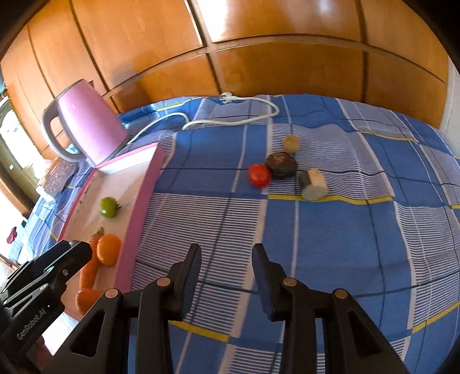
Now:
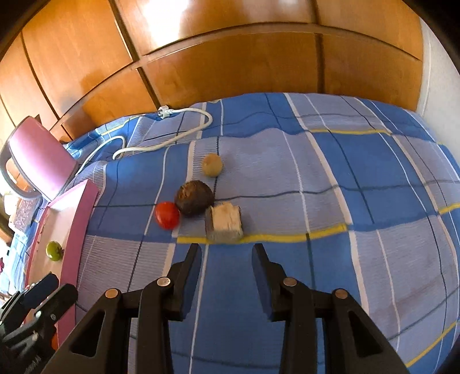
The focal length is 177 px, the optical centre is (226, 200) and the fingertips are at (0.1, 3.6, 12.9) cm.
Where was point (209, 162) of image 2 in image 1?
[291, 141]
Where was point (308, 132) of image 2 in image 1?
[358, 132]
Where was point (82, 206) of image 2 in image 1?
[155, 163]
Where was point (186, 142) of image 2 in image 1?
[262, 124]
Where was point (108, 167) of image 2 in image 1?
[179, 135]
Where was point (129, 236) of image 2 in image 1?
[213, 193]
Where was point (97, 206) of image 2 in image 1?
[166, 168]
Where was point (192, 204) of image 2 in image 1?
[284, 169]
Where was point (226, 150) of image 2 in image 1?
[299, 134]
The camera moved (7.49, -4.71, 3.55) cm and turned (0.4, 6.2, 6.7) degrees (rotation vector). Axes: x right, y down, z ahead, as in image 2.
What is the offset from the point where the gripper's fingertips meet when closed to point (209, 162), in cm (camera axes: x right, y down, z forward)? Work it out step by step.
Same point in image 1: (291, 141)
Lens distortion: too large to triangulate
Depth by eye ≈ 20.1 cm
Right of the camera = (x − centre x) × depth / focal length = (209 − 226) × 20.1 / 177 = -1.9 cm
Down from the camera = (y − centre y) × depth / focal length = (162 − 200) × 20.1 / 177 = -4.3 cm
Offset = (right, down, depth) − fingertips = (-1.9, -4.3, 20.1) − (0.1, 3.6, 12.9) = (-2.0, -7.9, 7.2) cm
If I closed now, would that point be between the fingertips? no
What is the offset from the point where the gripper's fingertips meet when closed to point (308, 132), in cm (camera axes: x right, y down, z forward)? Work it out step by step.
Same point in image 1: (358, 132)
Lens distortion: too large to triangulate
Depth by eye ≈ 21.8 cm
Right of the camera ≈ 11.6 cm
Down from the camera ≈ -9.7 cm
Offset = (right, down, depth) − fingertips = (11.6, -9.7, 21.8) − (0.1, 3.6, 12.9) = (11.5, -13.3, 8.9) cm
If I closed now, would that point be between the fingertips? no
